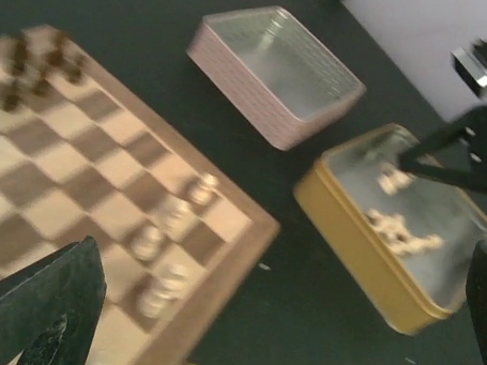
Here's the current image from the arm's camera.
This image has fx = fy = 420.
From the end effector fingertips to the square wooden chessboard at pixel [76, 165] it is 10.6 in.
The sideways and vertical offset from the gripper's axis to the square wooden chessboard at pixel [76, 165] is 6.3 in left and 3.7 in down.
